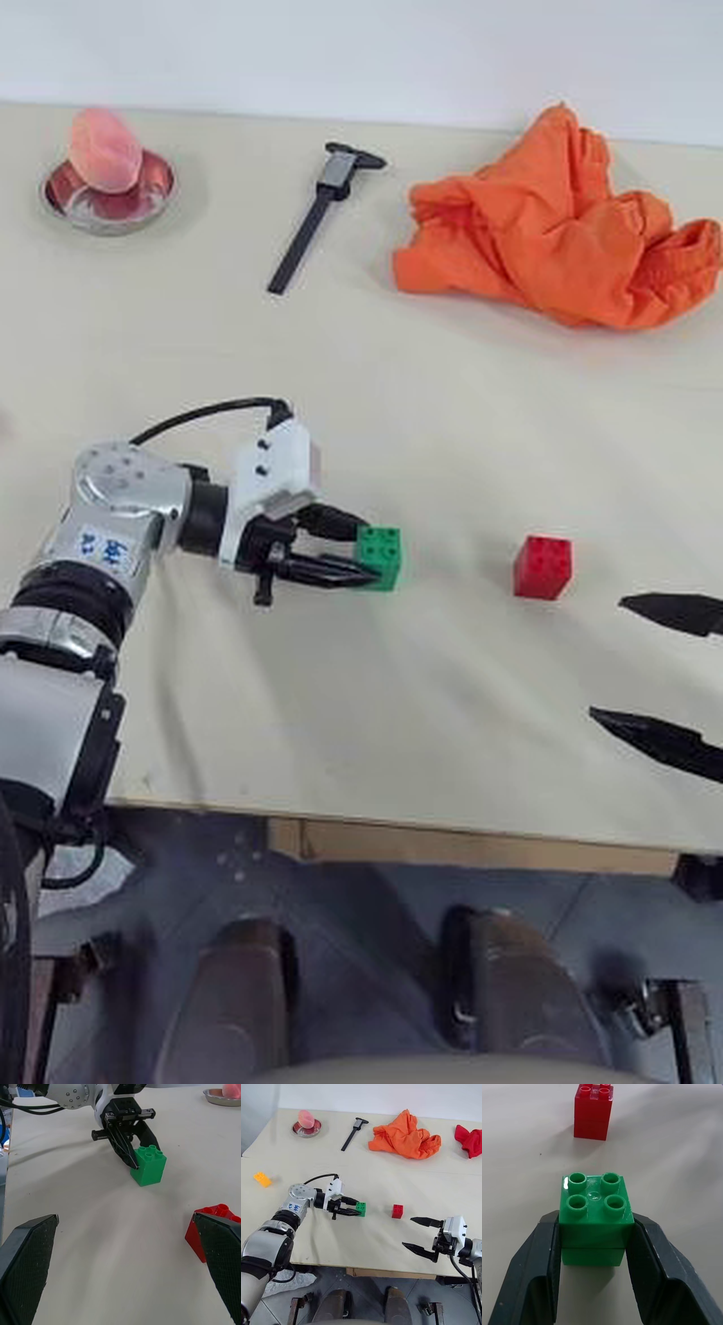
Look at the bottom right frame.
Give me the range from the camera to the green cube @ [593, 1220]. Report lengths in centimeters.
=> 8.1
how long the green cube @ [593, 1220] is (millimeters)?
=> 46
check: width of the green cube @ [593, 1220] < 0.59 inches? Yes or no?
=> No.
